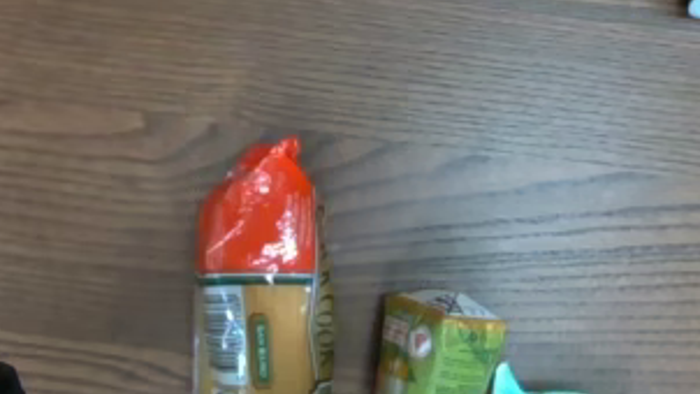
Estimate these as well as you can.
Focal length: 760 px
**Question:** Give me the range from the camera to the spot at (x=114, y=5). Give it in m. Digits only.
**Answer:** 0.420

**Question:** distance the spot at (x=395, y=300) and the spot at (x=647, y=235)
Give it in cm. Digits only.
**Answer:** 14.3

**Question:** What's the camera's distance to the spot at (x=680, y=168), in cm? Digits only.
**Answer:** 39.8

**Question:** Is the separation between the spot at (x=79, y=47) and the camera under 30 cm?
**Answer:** no

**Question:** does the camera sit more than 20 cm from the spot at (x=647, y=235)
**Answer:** yes

